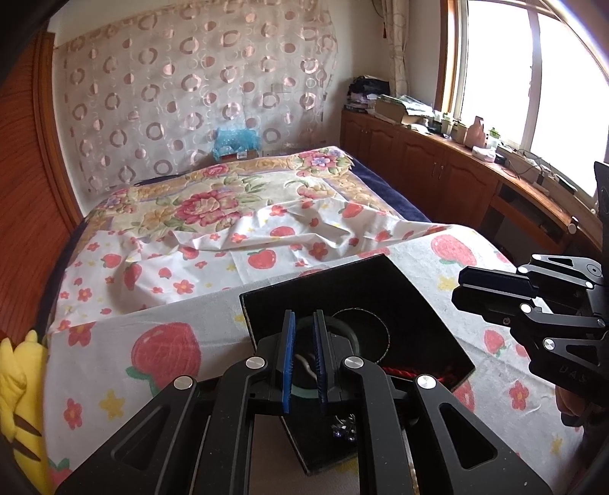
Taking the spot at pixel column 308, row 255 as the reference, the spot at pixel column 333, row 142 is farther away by 4.5 feet.
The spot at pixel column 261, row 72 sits 4.5 feet from the camera.
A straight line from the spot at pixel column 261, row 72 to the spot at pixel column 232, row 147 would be 2.2 feet long.
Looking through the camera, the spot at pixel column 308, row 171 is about 3.8 feet away.
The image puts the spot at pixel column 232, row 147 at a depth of 5.4 feet.
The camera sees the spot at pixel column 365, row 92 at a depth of 5.1 feet.
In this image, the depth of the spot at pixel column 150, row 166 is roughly 4.8 feet.
